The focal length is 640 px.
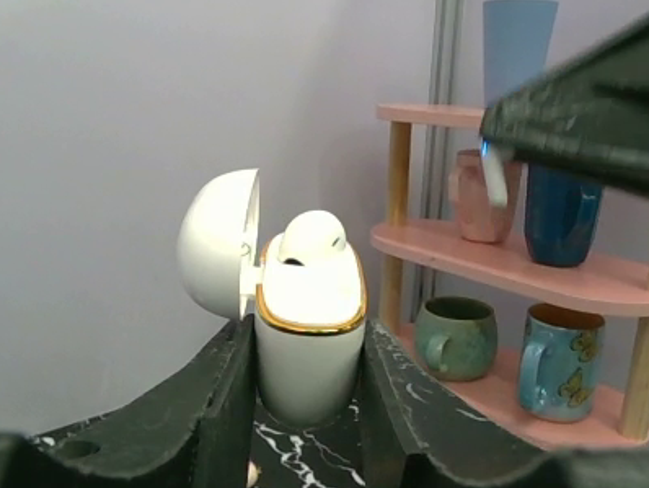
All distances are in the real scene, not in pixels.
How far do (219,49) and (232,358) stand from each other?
0.688 meters

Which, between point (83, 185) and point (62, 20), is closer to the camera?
point (62, 20)

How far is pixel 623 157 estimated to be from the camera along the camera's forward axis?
0.195m

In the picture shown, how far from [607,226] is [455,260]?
0.777ft

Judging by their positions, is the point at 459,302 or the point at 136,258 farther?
the point at 459,302

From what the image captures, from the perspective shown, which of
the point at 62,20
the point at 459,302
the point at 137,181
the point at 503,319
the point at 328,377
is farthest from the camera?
the point at 503,319

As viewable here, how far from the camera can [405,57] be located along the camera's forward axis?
0.957 meters

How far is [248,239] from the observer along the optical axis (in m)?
0.140

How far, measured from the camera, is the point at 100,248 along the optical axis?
27.85 inches

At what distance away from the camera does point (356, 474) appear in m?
0.657

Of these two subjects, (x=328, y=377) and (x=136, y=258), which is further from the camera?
(x=136, y=258)

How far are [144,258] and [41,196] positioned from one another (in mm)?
141

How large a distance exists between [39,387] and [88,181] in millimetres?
235

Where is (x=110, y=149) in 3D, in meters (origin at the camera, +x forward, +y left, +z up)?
(0.688, 0.234, 0.103)

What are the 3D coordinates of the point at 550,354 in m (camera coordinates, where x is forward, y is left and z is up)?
(0.680, -0.241, -0.119)

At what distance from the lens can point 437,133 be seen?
1023 millimetres

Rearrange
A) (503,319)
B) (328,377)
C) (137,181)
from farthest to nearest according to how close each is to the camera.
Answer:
(503,319) → (137,181) → (328,377)

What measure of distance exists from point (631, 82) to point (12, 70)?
0.581 meters

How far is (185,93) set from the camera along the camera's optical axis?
0.731 m

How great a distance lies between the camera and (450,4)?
96.3 centimetres

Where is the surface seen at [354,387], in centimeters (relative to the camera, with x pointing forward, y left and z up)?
(13.1, -0.6, -3.0)

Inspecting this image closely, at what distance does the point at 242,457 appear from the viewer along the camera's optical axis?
11.1 cm

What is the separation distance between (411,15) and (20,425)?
75.4 centimetres
